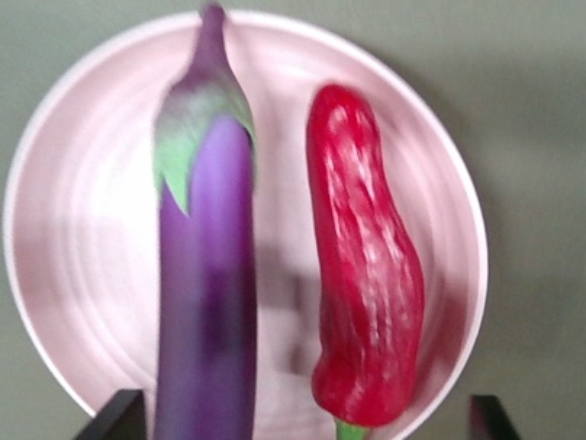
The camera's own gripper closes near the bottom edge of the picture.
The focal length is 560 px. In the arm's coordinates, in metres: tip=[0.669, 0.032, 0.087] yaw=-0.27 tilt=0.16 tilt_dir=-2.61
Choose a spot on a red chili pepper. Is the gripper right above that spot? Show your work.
Red chili pepper: pixel (363, 382)
Spot straight below the gripper: (332, 348)
Gap right in the picture ≈ 0.013 m
Gap up in the picture ≈ -0.012 m
Picture right, in the arm's axes = (cos(yaw), sin(yaw)) = (cos(-0.27), sin(-0.27)) = (0.964, -0.267)
Picture up, in the arm's axes = (-sin(yaw), cos(yaw)) = (0.267, 0.964)
Move = gap right × picture right + gap up × picture up = 0.013 × (0.964, -0.267) + (-0.012) × (0.267, 0.964) = (0.009, -0.015) m
New position = tip + move = (0.669, 0.032) + (0.009, -0.015) = (0.678, 0.017) m
Length of the move = √(0.009² + (-0.015)²) = 0.017 m
Lined up (within 0.02 m)? 0.017 < 0.02, so yes
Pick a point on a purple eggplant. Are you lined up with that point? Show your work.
Purple eggplant: pixel (205, 386)
Spot straight below the gripper: (332, 348)
Gap right in the picture ≈ -0.044 m
Gap up in the picture ≈ -0.007 m
Picture right, in the arm's axes = (cos(yaw), sin(yaw)) = (cos(-0.27), sin(-0.27)) = (0.964, -0.267)
Picture up, in the arm's axes = (-sin(yaw), cos(yaw)) = (0.267, 0.964)
Move = gap right × picture right + gap up × picture up = -0.044 × (0.964, -0.267) + (-0.007) × (0.267, 0.964) = (-0.044, 0.005) m
New position = tip + move = (0.669, 0.032) + (-0.044, 0.005) = (0.625, 0.037) m
Length of the move = √((-0.044)² + 0.005²) = 0.044 m
Lined up (within 0.02 m)? 0.044 ≥ 0.02, so no
